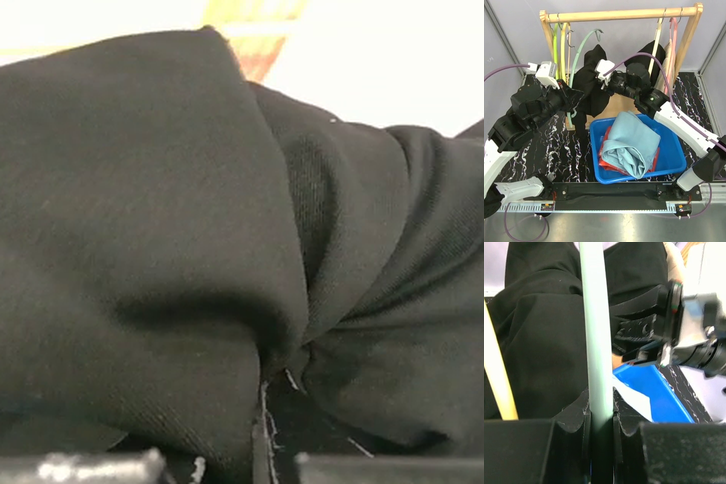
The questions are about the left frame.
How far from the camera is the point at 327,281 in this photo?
0.116 meters

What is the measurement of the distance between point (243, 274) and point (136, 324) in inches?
0.74

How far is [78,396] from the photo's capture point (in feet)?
0.285

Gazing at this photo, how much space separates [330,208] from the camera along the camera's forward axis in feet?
0.388

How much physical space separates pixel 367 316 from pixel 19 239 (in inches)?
3.01

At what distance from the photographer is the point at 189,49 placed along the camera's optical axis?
11.9 cm

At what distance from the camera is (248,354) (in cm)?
10.0

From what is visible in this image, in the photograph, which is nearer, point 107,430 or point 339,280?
point 107,430

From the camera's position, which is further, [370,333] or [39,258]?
[370,333]

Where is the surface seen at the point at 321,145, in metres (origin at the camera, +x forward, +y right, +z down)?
(0.122, 0.016, -0.019)

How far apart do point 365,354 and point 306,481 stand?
0.104m

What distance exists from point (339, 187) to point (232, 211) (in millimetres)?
28

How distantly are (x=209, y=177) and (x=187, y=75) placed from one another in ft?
0.079

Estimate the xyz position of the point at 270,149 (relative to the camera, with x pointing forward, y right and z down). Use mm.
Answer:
(111, 5, -17)

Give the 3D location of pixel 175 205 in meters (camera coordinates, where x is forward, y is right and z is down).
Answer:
(0.098, -0.011, -0.006)

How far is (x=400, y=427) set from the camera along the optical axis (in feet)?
0.429

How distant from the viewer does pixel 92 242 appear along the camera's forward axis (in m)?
0.092

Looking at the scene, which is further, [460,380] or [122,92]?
[460,380]

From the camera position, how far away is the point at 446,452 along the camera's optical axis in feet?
0.427

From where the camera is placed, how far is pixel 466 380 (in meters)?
0.132
